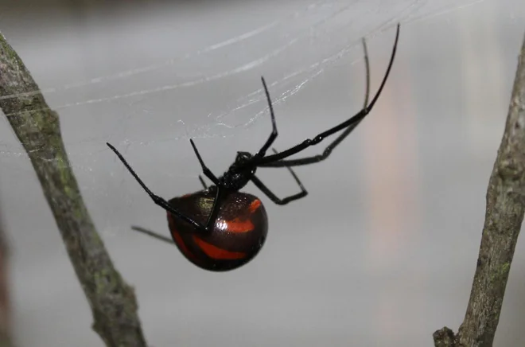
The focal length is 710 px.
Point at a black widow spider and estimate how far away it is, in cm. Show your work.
Pixel: (233, 211)
Edges: (178, 247), (398, 39)
Size in pixels = √((398 - 178)² + (247 - 39)²) = 303 px
Actual size ≈ 2.9 cm
Distance = focal length × actual size / size in pixels = 710 × 2.9 / 303 = 6.8 cm
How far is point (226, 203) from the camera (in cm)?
7.0
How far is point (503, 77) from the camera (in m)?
0.09
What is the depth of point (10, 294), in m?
0.09
